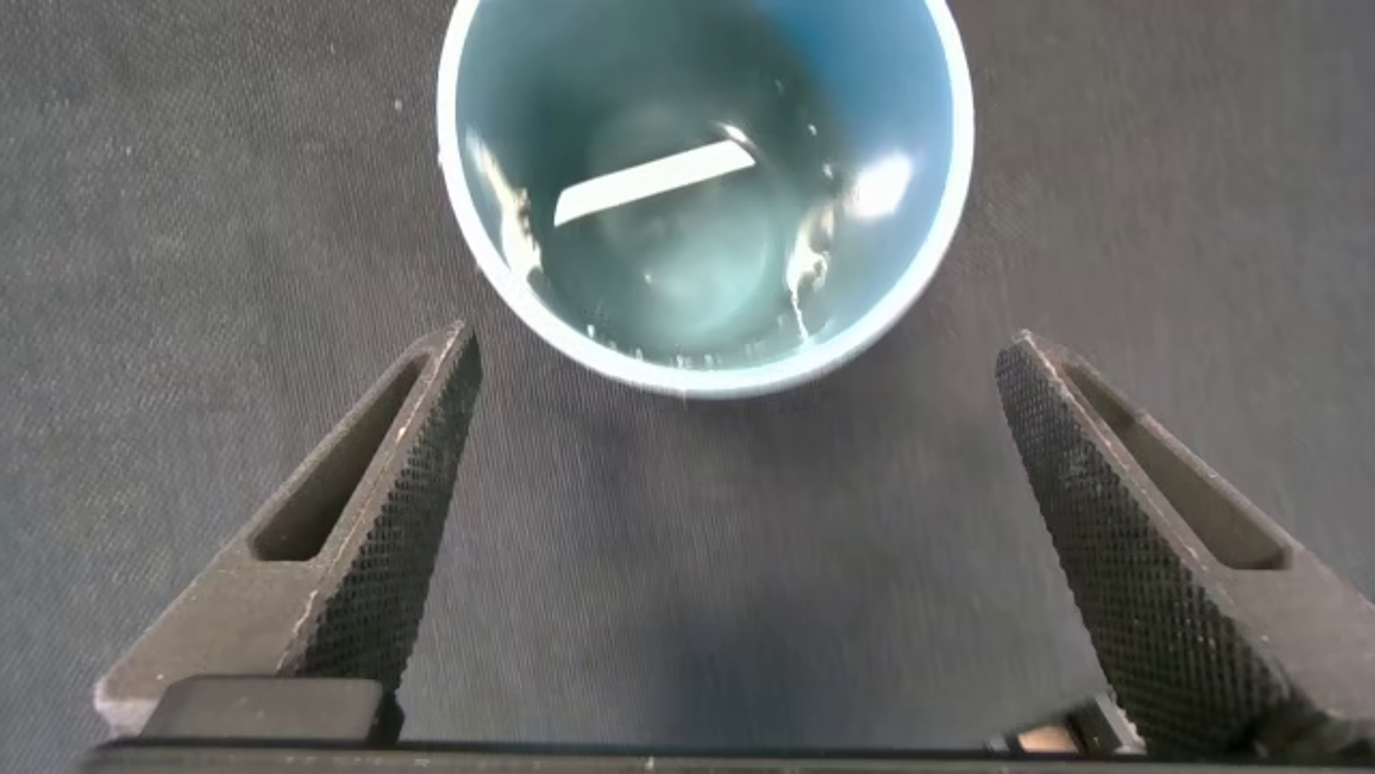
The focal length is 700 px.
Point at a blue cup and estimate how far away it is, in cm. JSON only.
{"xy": [710, 149], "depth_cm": 18.4}
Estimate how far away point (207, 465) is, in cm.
18.4
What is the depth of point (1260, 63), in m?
0.193
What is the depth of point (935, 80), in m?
0.094
